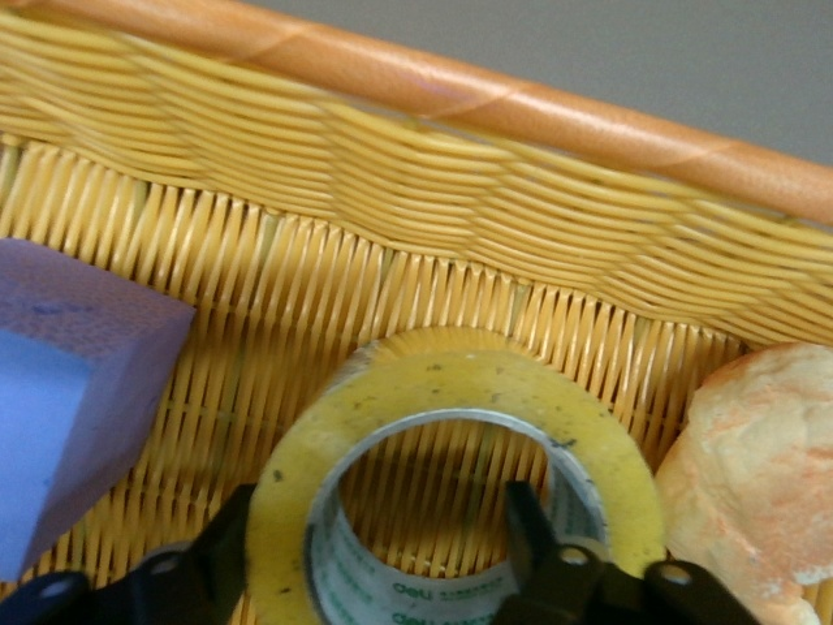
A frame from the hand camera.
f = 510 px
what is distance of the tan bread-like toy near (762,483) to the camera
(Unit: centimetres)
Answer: Approximately 13.4cm
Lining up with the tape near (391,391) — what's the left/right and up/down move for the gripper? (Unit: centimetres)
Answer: 0.4cm right, 4.7cm up
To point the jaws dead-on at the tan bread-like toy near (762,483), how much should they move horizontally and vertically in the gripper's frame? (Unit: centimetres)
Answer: 10.3cm right, 1.8cm up
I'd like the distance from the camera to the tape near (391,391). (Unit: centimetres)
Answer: Approximately 11.7cm
